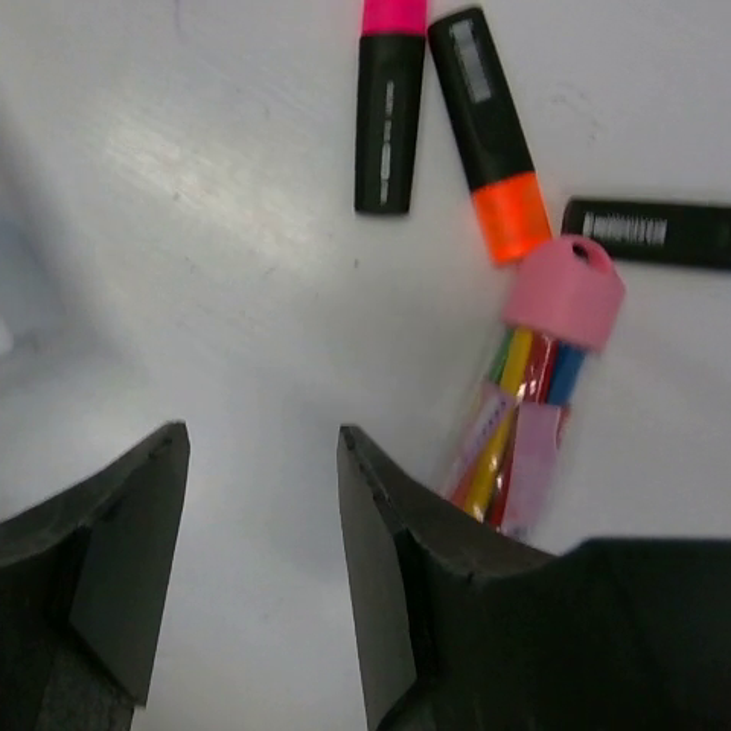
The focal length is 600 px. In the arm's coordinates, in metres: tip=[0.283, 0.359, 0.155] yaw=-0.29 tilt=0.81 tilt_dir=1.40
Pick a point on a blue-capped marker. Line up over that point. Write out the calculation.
Blue-capped marker: pixel (666, 232)
Spot straight below the gripper: (306, 382)
Gap right in the picture ≈ 0.150 m
Gap up in the picture ≈ 0.067 m
Picture right, in the arm's axes = (cos(yaw), sin(yaw)) = (cos(-0.29), sin(-0.29)) = (0.958, -0.286)
Picture up, in the arm's axes = (-sin(yaw), cos(yaw)) = (0.286, 0.958)
Move = gap right · picture right + gap up · picture up = 0.150 · (0.958, -0.286) + 0.067 · (0.286, 0.958) = (0.163, 0.021) m
New position = tip + move = (0.283, 0.359) + (0.163, 0.021) = (0.446, 0.380) m
Length of the move = √(0.163² + 0.021²) = 0.164 m
Lined up to begin with (within 0.02 m)? 0.164 ≥ 0.02, so no
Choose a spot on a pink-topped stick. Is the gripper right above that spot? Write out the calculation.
Pink-topped stick: pixel (536, 381)
Spot straight below the gripper: (306, 382)
Gap right in the picture ≈ 0.094 m
Gap up in the picture ≈ 0.006 m
Picture right, in the arm's axes = (cos(yaw), sin(yaw)) = (cos(-0.29), sin(-0.29)) = (0.958, -0.286)
Picture up, in the arm's axes = (-sin(yaw), cos(yaw)) = (0.286, 0.958)
Move = gap right · picture right + gap up · picture up = 0.094 · (0.958, -0.286) + 0.006 · (0.286, 0.958) = (0.092, -0.021) m
New position = tip + move = (0.283, 0.359) + (0.092, -0.021) = (0.375, 0.338) m
Length of the move = √(0.092² + (-0.021)²) = 0.094 m
Lined up (within 0.02 m)? 0.094 ≥ 0.02, so no
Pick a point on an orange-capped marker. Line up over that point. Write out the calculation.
Orange-capped marker: pixel (486, 130)
Spot straight below the gripper: (306, 382)
Gap right in the picture ≈ 0.076 m
Gap up in the picture ≈ 0.108 m
Picture right, in the arm's axes = (cos(yaw), sin(yaw)) = (cos(-0.29), sin(-0.29)) = (0.958, -0.286)
Picture up, in the arm's axes = (-sin(yaw), cos(yaw)) = (0.286, 0.958)
Move = gap right · picture right + gap up · picture up = 0.076 · (0.958, -0.286) + 0.108 · (0.286, 0.958) = (0.104, 0.082) m
New position = tip + move = (0.283, 0.359) + (0.104, 0.082) = (0.387, 0.441) m
Length of the move = √(0.104² + 0.082²) = 0.132 m
Lined up to begin with (within 0.02 m)? 0.132 ≥ 0.02, so no
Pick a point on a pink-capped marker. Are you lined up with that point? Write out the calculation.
Pink-capped marker: pixel (389, 107)
Spot straight below the gripper: (306, 382)
Gap right in the picture ≈ 0.036 m
Gap up in the picture ≈ 0.118 m
Picture right, in the arm's axes = (cos(yaw), sin(yaw)) = (cos(-0.29), sin(-0.29)) = (0.958, -0.286)
Picture up, in the arm's axes = (-sin(yaw), cos(yaw)) = (0.286, 0.958)
Move = gap right · picture right + gap up · picture up = 0.036 · (0.958, -0.286) + 0.118 · (0.286, 0.958) = (0.068, 0.103) m
New position = tip + move = (0.283, 0.359) + (0.068, 0.103) = (0.351, 0.462) m
Length of the move = √(0.068² + 0.103²) = 0.123 m
Lined up (within 0.02 m)? 0.123 ≥ 0.02, so no
